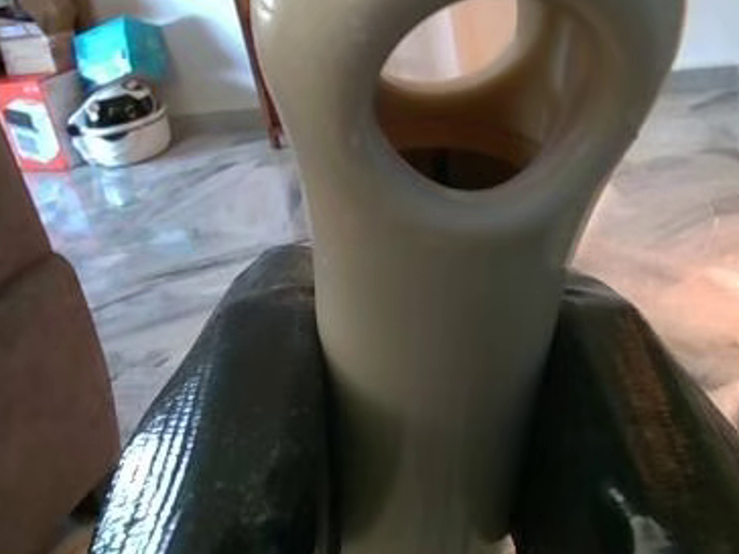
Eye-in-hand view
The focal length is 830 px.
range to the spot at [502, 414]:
2.9 inches
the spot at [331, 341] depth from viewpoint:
2.8 inches
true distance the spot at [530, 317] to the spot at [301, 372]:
0.8 inches
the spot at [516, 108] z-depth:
2.6 inches
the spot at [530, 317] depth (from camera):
2.7 inches
